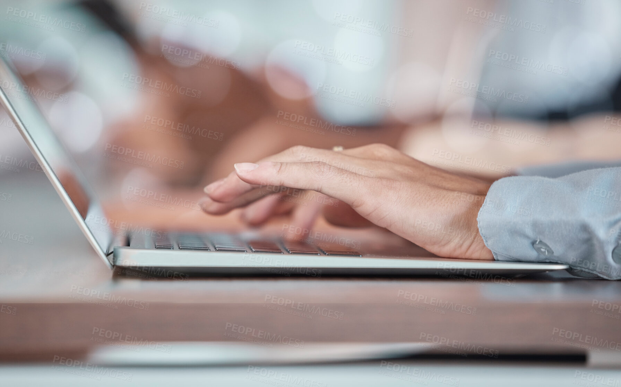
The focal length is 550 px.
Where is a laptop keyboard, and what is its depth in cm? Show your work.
Location: (245, 245)
Edges: (154, 241), (361, 254)
Apparent size = √((361 - 154)² + (254 - 241)²) = 207 px
Physical size ≈ 9.4 cm
Depth = focal length · physical size / apparent size = 550 · 9.4 / 207 = 25.0 cm
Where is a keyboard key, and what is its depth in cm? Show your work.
Location: (343, 253)
Edges: (324, 251), (361, 254)
Apparent size = √((361 - 324)² + (254 - 251)²) = 37 px
Physical size ≈ 1.7 cm
Depth = focal length · physical size / apparent size = 550 · 1.7 / 37 = 25.3 cm
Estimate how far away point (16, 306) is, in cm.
18.6
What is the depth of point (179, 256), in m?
0.221
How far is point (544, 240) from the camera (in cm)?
26.1
